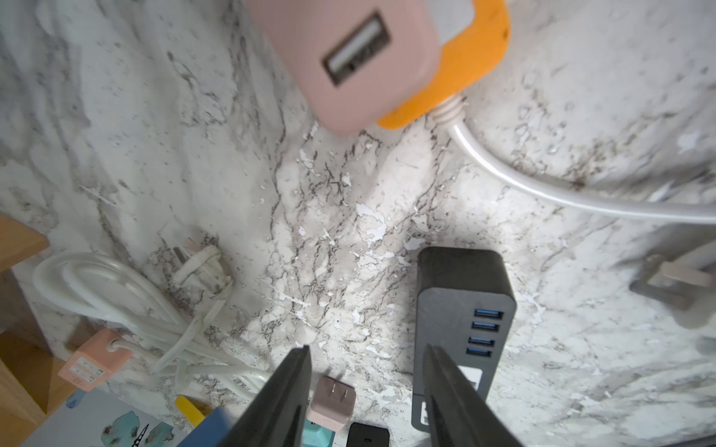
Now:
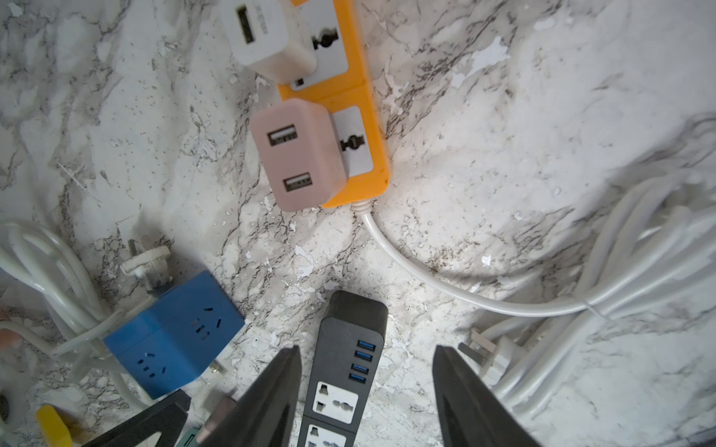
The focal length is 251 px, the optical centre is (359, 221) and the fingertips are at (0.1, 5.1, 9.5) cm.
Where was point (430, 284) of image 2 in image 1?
[574, 205]
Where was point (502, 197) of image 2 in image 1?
out of view
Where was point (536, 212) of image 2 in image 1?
out of view
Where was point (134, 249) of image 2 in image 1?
[181, 257]
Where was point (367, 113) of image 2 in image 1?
out of view
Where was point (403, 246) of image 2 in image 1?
[520, 161]
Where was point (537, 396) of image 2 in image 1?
out of view
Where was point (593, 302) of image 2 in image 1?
out of view
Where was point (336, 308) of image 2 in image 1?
[431, 272]
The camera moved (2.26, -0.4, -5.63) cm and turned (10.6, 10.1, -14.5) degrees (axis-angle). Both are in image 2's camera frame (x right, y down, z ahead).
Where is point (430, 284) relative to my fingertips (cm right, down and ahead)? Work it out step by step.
Match in image 1: (574, 205)
Lens distortion: small
Corrected for the turn = (574, 205) rotated by (-10.6, -10.1, 14.5) degrees = (503, 294)
Shift in x = 503 - 430 = 73 px
Pixels from centre = 503 - 359 = 144 px
Depth = (focal length * move right - pixels from centre * move ahead) / shift = (251 * 2.26 - 144 * (-5.63)) / 73 = (567.26 - (-810.72)) / 73 = 1377.98 / 73 = 18.9 cm
Right of the camera ≈ 5.4 cm
Down from the camera ≈ 4.4 cm
From the fingertips = (right, down, depth) - fingertips = (5.4, 4.4, 18.9) - (0.1, 5.1, 9.5) = (5.3, -0.7, 9.4) cm
If I closed now, would that point be between the fingertips? no
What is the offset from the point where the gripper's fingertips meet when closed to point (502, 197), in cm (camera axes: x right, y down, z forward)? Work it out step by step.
Match in image 1: out of view, so can't triangulate
Estimated depth ≈ 16.5 cm
Right of the camera = (x - centre x) * depth / focal length = (502 - 359) * 16.5 / 251 = 9.4 cm
Down from the camera = (y - centre y) * depth / focal length = (197 - 221) * 16.5 / 251 = -1.6 cm
From the fingertips = (right, down, depth) - fingertips = (9.4, -1.6, 16.5) - (0.1, 5.1, 9.5) = (9.3, -6.7, 7.0) cm
If I closed now, would that point be between the fingertips? no
